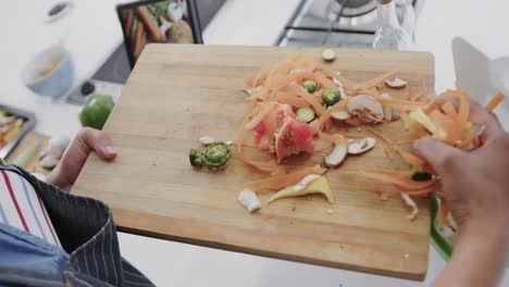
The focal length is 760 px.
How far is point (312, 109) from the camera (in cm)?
106.7
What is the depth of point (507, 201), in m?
0.876
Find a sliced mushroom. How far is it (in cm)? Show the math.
Pixel: (365, 108)
Edges: (348, 100), (384, 115)
Span in pixels = sqrt((384 - 348)^2 + (115 - 100)^2) = 39 px
Actual span: about 5.3 cm
Depth = focal length * actual span / span in pixels = 760 * 5.3 / 39 = 103.3 cm
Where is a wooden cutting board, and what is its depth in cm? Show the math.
Pixel: (210, 198)
Edges: (109, 120), (429, 224)
Span in pixels = sqrt((429 - 109)^2 + (224 - 120)^2) = 336 px
Actual span: about 46.1 cm
Depth = focal length * actual span / span in pixels = 760 * 46.1 / 336 = 104.3 cm
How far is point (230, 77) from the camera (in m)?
1.170
